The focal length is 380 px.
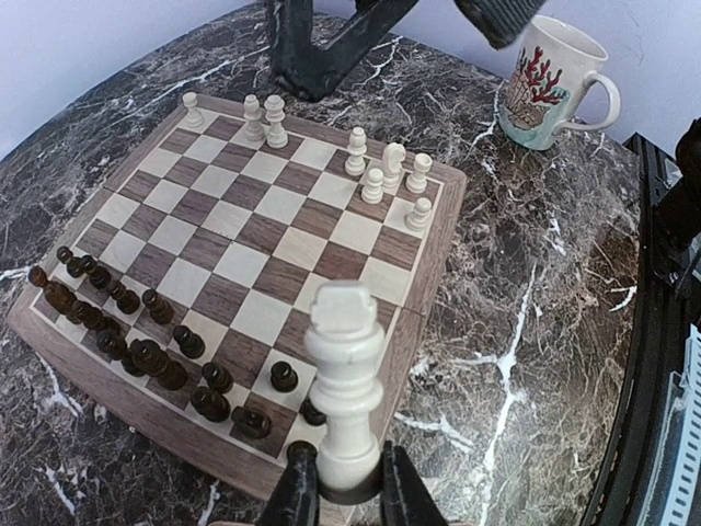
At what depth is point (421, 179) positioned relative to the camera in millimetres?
284

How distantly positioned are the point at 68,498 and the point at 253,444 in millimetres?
149

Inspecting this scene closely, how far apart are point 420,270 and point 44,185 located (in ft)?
1.27

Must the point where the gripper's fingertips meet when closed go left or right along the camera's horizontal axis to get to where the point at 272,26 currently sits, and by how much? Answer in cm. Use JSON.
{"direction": "left", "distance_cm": 2.0}

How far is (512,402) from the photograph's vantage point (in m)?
0.24

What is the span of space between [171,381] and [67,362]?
8.9 centimetres

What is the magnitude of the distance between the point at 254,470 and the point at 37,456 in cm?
17.2

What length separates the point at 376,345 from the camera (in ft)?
0.24

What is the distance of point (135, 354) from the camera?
163 mm

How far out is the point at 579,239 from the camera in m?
0.32

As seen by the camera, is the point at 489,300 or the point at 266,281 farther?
the point at 489,300

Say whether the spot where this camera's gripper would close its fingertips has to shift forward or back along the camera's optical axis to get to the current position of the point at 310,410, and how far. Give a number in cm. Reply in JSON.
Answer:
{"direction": "forward", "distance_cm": 10.0}

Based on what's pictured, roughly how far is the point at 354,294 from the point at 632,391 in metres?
0.31

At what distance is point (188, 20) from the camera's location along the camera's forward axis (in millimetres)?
511

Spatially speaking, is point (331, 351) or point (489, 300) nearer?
point (331, 351)

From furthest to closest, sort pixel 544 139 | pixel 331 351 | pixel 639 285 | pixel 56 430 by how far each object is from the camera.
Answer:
pixel 544 139, pixel 639 285, pixel 56 430, pixel 331 351

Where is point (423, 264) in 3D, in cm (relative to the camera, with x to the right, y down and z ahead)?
(5.7, 0.0, 25.9)

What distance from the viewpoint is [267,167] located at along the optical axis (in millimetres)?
297

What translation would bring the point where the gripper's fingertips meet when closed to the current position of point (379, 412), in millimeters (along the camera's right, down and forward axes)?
(20, 31, 113)

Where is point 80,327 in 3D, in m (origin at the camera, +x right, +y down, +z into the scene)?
(-0.181, 0.043, 0.215)

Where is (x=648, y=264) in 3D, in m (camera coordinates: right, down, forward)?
(0.325, 0.000, 0.305)

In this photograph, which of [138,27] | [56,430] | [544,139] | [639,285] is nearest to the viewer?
[56,430]

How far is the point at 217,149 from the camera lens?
1.001 feet

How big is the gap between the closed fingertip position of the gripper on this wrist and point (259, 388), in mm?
128

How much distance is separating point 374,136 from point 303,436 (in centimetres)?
29.2

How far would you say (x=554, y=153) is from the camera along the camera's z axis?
1.276 ft

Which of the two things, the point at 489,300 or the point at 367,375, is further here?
the point at 489,300
